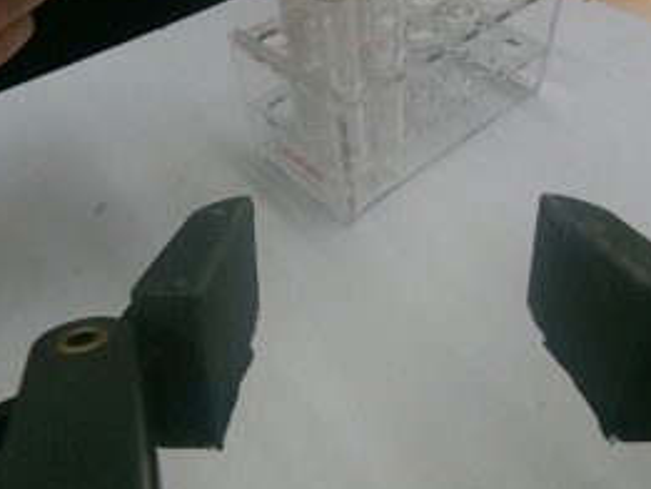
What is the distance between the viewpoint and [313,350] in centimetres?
22.5

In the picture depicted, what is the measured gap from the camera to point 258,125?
0.29m

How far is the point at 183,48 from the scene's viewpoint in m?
0.39

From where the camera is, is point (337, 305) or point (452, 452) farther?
point (337, 305)

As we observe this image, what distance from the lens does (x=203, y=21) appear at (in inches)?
16.43

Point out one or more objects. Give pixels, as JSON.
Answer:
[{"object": "clear rack", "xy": [425, 81]}]

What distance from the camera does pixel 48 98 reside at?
0.36 m

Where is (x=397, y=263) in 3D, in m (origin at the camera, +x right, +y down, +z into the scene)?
(0.034, 0.009, 0.249)

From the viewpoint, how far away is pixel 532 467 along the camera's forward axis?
0.19 metres

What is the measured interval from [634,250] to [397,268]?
0.17 meters

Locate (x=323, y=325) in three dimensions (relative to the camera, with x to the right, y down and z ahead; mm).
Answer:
(-1, 34, 232)

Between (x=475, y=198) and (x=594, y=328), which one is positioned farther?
(x=475, y=198)

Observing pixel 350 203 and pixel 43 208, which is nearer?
pixel 350 203

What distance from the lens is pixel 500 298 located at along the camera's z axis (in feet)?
0.76

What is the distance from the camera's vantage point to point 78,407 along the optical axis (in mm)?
62

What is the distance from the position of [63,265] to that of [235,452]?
0.13m

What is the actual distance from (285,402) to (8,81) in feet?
1.15

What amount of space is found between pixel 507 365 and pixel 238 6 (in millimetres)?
350
